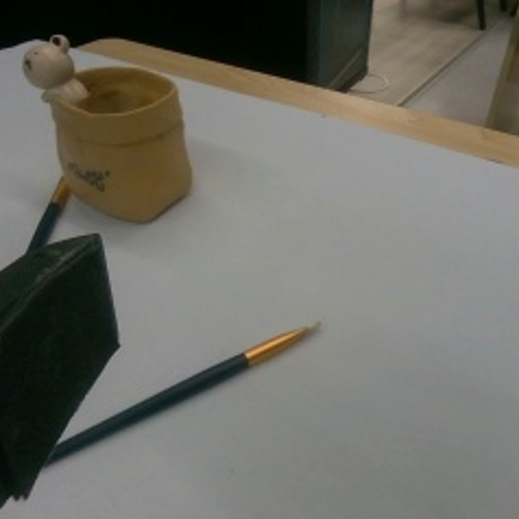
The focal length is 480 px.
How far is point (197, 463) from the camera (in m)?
0.196
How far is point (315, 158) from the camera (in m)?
0.383
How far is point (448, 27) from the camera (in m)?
2.988
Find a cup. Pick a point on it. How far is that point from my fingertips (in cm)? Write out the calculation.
Where the fingertips would meet: at (353, 289), depth ≈ 11.2 cm
Cup: at (121, 149), depth ≈ 27.6 cm
Forward = object depth − fingertip depth = 27.6 − 11.2 = 16.4 cm
Right of the fingertips ≈ -12.3 cm
Down from the fingertips ≈ -7.2 cm
Total distance = √(forward² + right² + down²) = √(16.4² + (-12.3)² + (-7.2)²) = 21.7 cm
